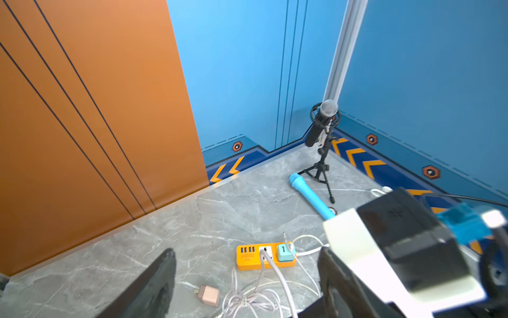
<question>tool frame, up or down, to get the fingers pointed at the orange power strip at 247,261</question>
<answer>In the gripper's frame, the vertical direction toward the orange power strip at 247,261 is down.</answer>
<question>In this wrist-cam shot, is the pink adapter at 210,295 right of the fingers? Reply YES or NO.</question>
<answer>NO</answer>
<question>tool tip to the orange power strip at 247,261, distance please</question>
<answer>Around 42.4 centimeters to the orange power strip at 247,261.</answer>
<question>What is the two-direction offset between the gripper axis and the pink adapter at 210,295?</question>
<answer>The alignment correction needed for the pink adapter at 210,295 in the gripper's frame is 8.8 centimeters to the left and 36.1 centimeters down.</answer>
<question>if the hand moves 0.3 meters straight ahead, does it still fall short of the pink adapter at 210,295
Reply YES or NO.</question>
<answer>NO</answer>
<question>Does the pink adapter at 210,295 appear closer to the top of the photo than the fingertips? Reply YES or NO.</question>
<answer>NO.</answer>
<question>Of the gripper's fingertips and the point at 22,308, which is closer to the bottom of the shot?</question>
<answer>The point at 22,308 is nearer the bottom of the shot than the gripper's fingertips.</answer>
